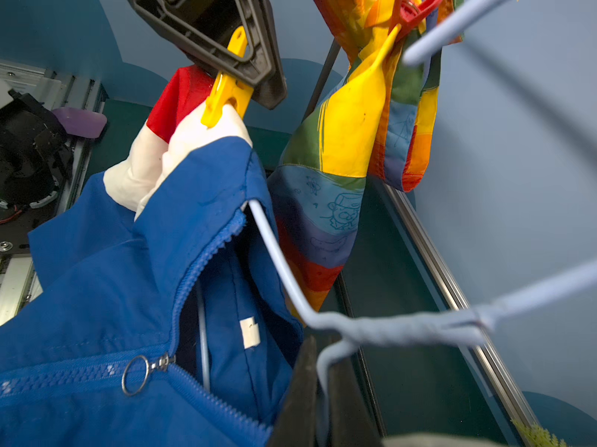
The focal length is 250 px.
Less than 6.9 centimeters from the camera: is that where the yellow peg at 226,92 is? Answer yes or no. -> No
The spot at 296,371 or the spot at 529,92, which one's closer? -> The spot at 296,371
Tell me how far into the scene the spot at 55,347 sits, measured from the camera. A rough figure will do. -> 16 centimeters
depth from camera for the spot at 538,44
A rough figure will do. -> 44 centimeters
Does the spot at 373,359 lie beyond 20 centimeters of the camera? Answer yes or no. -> Yes
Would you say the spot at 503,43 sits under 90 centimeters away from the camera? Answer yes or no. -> Yes
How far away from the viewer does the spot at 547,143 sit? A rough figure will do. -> 43 centimeters
